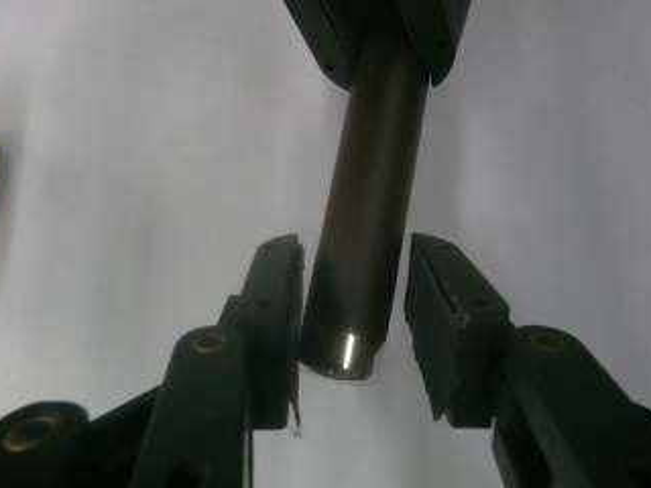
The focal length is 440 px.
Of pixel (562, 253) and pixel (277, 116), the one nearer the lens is pixel (562, 253).
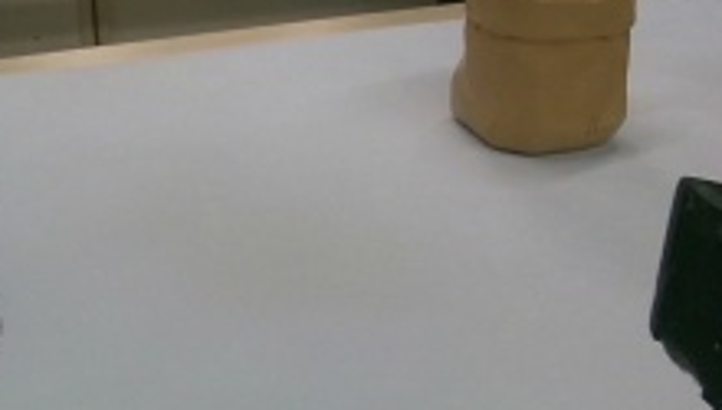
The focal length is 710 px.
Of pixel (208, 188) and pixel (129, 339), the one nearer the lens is pixel (129, 339).
